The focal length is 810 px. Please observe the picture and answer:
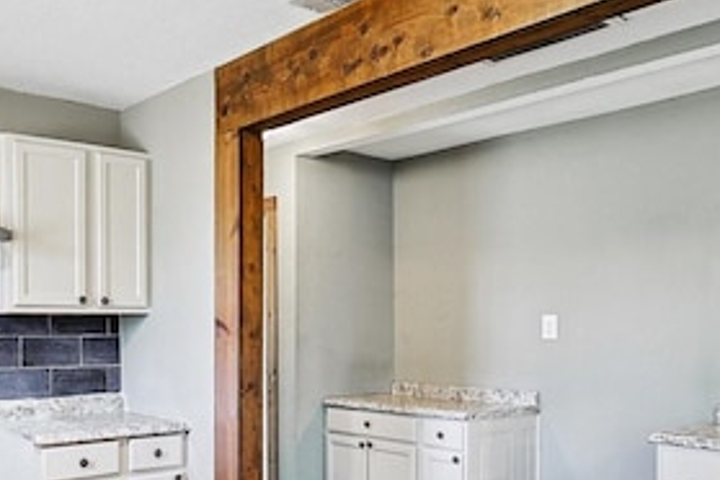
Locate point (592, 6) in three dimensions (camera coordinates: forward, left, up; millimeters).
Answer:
(2133, -556, 562)

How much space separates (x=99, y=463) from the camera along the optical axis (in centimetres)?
311

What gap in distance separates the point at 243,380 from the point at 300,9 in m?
1.42

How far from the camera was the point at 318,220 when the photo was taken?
15.8 feet

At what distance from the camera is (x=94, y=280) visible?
350 cm

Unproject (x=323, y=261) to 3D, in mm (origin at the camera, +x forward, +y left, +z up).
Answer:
(4810, 229, -141)

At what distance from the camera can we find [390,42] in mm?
2622

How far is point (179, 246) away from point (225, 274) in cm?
40

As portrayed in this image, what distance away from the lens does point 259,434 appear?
128 inches

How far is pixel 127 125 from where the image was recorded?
393cm

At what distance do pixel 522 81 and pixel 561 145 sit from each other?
873mm

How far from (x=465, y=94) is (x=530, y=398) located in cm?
165

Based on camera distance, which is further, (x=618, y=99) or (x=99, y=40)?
(x=618, y=99)

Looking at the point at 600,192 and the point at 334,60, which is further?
the point at 600,192

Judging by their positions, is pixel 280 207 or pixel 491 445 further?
pixel 280 207

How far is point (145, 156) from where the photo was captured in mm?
3739

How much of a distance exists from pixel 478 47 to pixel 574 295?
2199 millimetres

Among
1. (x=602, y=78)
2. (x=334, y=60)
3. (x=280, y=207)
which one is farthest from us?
(x=280, y=207)

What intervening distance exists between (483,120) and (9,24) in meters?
2.30

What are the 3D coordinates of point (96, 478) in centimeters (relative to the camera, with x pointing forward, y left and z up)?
(310, 107, -97)

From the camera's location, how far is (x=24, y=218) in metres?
3.32

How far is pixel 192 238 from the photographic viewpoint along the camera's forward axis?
3.50 m

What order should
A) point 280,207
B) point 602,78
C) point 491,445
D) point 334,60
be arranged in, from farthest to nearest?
point 280,207
point 491,445
point 602,78
point 334,60
